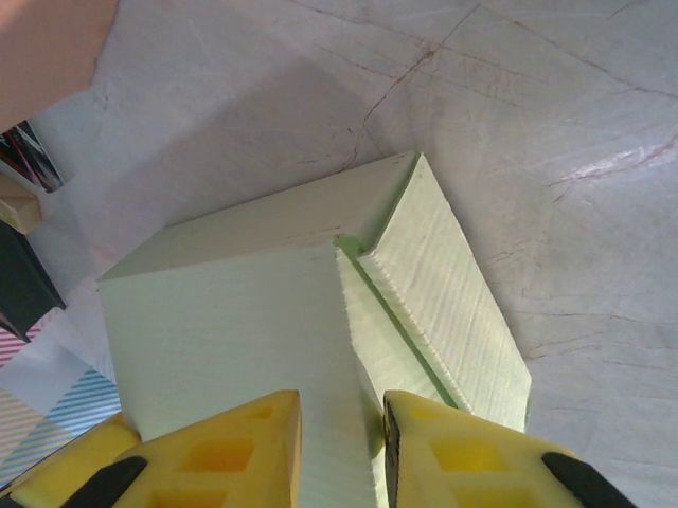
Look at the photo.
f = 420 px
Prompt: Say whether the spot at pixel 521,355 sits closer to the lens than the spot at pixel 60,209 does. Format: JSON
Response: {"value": true}

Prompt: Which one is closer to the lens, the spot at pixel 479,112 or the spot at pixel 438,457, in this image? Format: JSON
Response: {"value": "spot at pixel 438,457"}

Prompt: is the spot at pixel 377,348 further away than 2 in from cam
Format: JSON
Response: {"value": true}

